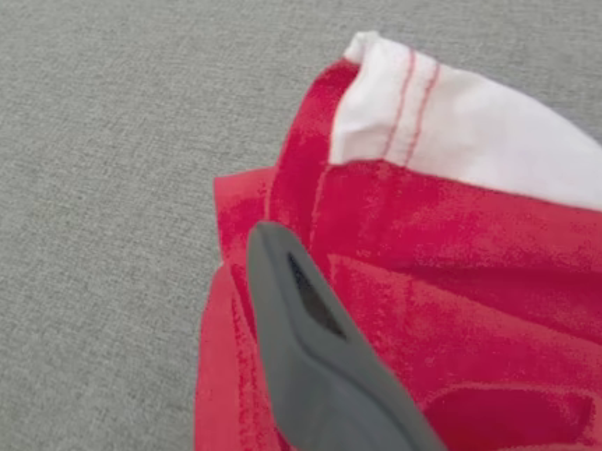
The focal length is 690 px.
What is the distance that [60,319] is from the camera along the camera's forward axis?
8.21 inches

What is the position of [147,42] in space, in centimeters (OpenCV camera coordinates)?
(-6.5, -7.9, 28.8)

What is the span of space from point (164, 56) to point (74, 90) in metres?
0.04

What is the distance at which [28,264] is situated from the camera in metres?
0.22

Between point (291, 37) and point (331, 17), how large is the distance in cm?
2.1

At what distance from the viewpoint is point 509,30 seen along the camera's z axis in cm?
28.2

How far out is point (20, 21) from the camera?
1.013 ft

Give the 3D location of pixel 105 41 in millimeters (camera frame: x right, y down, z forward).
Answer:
(-86, -82, 293)

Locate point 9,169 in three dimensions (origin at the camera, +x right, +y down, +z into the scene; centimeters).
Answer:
(-11.0, -2.0, 24.6)

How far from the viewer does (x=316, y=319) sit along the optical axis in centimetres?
9.1

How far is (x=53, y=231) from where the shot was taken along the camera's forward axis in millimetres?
228

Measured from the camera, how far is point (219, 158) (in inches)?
9.54

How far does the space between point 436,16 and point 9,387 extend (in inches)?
8.50

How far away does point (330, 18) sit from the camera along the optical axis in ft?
0.96

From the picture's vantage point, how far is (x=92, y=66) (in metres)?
0.28

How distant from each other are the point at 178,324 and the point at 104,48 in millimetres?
143
